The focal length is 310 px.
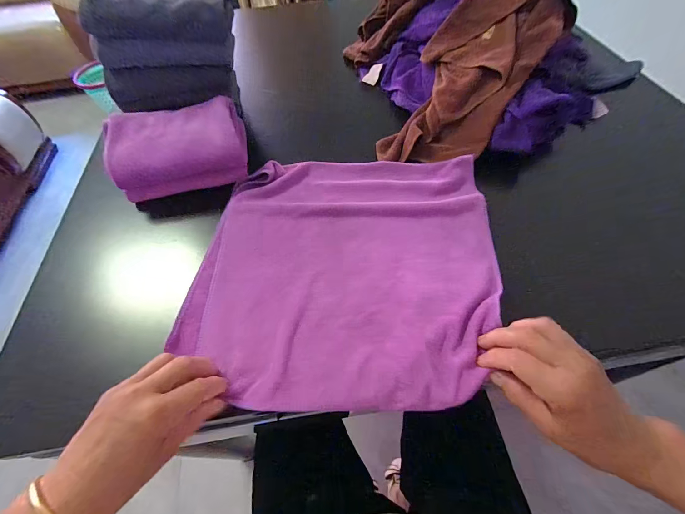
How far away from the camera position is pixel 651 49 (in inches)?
21.85

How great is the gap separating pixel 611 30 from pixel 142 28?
2.753ft

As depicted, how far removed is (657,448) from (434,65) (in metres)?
0.551

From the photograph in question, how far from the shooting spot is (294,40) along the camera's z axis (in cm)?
72.2

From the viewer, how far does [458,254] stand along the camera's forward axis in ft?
1.216

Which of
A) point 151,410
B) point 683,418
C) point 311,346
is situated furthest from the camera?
point 683,418

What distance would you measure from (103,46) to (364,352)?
0.515 m

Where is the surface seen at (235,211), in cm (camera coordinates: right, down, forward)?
(-14.7, -6.2, 42.5)

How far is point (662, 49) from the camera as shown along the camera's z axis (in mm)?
539

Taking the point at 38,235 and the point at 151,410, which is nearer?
the point at 151,410

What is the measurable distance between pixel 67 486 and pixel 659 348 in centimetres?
83.2

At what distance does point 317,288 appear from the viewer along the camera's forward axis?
0.354 metres

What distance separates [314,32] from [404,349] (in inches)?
29.82

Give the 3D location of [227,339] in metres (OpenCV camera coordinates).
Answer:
(-0.121, 0.087, 0.324)

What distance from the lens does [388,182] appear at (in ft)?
1.477

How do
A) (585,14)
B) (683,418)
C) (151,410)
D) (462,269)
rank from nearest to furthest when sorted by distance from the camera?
(151,410) < (462,269) < (585,14) < (683,418)

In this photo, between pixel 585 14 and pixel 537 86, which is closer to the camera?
pixel 537 86

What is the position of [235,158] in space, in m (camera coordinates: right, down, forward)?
(-0.152, -0.139, 0.437)

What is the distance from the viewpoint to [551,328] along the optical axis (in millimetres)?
273

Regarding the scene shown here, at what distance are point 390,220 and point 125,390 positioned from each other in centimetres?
32.3

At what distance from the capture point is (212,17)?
0.424m

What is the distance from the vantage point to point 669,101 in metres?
0.545

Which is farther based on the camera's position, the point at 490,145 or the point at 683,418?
the point at 683,418
